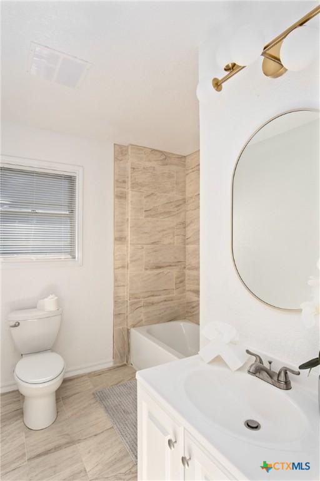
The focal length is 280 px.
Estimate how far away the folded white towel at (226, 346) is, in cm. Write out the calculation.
Edge pixels: (228, 323), (228, 367)
Physical size ≈ 21.0 cm
Apparent size = 367 − 323 = 44 px
Distance = focal length × physical size / apparent size = 280 × 21.0 / 44 = 133.6 cm
